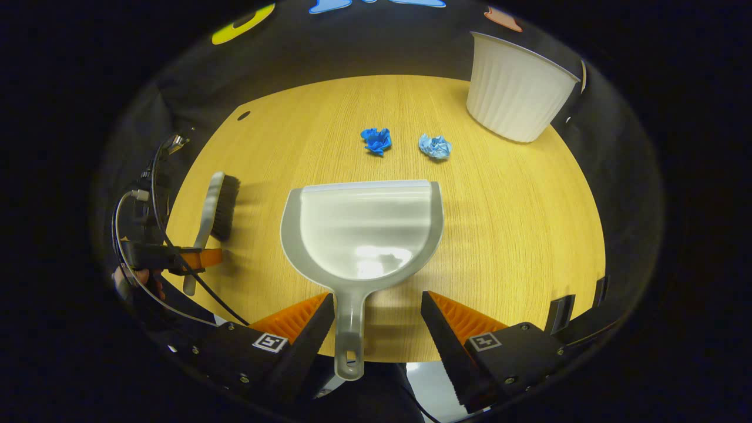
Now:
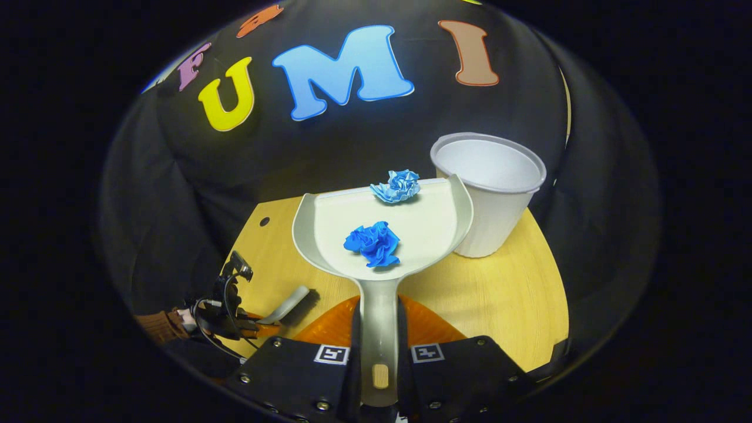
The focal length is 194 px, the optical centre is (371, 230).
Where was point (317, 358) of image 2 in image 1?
on the gripper
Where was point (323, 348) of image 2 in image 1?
on the gripper
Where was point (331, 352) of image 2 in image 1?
on the gripper
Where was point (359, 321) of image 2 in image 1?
on the gripper
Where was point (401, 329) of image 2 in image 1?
on the gripper
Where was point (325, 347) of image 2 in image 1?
on the gripper
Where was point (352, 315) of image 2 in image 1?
on the gripper
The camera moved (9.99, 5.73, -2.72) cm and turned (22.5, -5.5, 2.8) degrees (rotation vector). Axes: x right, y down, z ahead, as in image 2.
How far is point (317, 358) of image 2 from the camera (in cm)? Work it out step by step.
Match in image 1: it moves with the camera, so can't triangulate
Depth ≈ 6.0 cm
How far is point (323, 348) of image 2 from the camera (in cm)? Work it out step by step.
Match in image 1: it moves with the camera, so can't triangulate
Depth ≈ 6.8 cm
